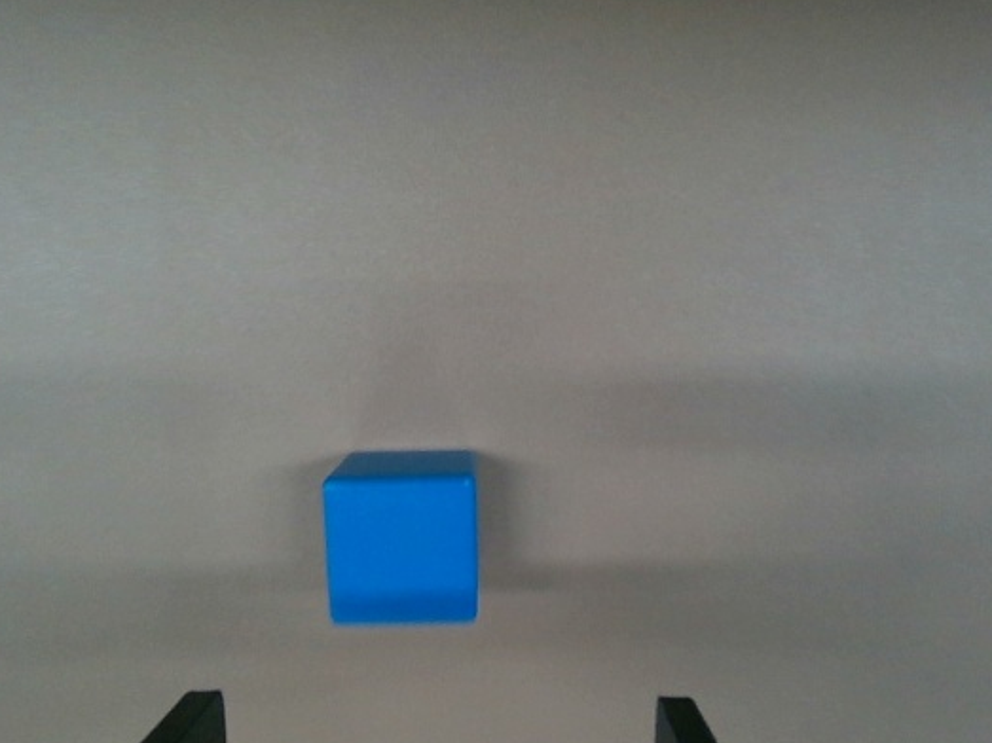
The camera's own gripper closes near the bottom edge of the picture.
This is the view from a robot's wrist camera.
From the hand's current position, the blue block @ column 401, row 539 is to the left.
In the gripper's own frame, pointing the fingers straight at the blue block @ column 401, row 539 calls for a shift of 1.9 cm left and 2.2 cm up.
